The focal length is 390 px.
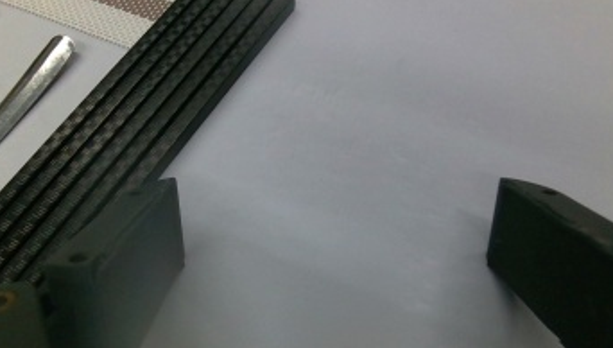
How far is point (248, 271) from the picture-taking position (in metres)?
0.098

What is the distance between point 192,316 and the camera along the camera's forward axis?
93 millimetres

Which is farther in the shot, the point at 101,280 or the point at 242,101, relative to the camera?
the point at 242,101

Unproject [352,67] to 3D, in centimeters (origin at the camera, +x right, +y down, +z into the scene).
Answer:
(1.5, -3.6, 13.0)

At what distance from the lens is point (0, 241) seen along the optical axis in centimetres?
9.7

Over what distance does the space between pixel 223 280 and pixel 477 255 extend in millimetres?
66

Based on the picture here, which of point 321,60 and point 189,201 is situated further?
point 321,60

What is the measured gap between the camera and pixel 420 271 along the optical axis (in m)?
0.099

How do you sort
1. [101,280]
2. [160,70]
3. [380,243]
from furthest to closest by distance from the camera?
[160,70], [380,243], [101,280]

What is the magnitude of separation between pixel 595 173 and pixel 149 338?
12.9 centimetres

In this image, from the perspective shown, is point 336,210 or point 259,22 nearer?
point 336,210

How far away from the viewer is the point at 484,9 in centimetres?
14.4

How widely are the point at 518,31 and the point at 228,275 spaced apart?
12.9 cm

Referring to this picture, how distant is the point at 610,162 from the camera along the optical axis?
4.51 inches

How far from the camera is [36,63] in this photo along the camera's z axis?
124 mm

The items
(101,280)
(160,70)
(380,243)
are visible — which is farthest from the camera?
(160,70)

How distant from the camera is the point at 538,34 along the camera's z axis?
0.138m

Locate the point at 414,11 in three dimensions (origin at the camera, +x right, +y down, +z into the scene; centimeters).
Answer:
(4.0, -6.0, 14.3)

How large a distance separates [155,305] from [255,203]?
0.038m

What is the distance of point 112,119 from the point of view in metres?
0.114

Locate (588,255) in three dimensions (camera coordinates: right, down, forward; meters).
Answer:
(0.046, 0.013, 0.064)

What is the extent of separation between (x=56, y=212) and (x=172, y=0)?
8.8 cm

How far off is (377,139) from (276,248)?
0.146 feet
